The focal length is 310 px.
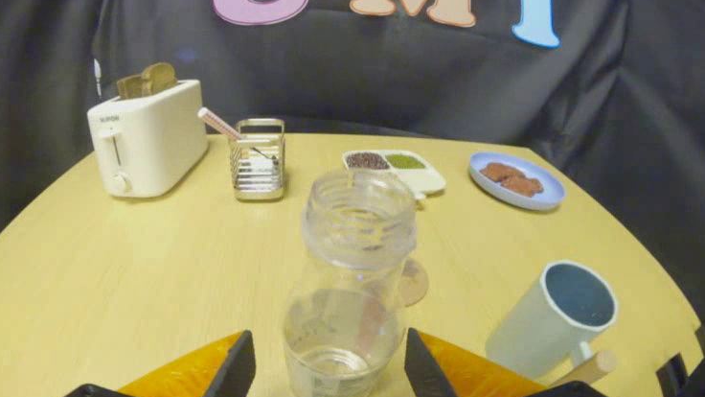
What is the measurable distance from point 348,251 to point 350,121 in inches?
28.41

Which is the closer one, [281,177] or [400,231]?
[400,231]

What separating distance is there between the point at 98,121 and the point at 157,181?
13.3cm

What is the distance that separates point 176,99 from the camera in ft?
1.225

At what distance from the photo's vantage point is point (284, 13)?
2.008 feet

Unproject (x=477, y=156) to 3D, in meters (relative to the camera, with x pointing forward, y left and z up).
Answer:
(0.566, -0.240, 0.094)

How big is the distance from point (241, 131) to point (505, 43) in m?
0.738

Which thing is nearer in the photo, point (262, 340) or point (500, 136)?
point (262, 340)

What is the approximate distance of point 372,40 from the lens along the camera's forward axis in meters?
0.672

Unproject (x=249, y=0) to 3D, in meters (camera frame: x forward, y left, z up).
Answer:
(0.578, 0.237, 0.550)

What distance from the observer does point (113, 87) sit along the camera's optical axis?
2.008 feet

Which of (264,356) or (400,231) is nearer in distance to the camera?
(400,231)

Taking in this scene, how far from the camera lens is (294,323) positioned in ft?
0.409

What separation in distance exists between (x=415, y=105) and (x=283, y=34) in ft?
1.271

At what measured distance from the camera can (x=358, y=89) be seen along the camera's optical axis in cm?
73.4

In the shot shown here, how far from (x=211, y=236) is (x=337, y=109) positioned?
54.0 cm

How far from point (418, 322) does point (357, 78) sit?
66.1 cm

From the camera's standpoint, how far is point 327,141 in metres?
0.602

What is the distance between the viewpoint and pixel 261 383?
0.177 metres

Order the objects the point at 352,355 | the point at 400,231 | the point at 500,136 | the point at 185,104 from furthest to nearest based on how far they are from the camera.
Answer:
the point at 500,136 > the point at 185,104 > the point at 352,355 > the point at 400,231

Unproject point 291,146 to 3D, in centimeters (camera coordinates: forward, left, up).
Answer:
(56.6, 11.1, 11.2)

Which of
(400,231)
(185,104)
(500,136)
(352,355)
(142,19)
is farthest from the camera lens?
(500,136)

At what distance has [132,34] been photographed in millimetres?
547
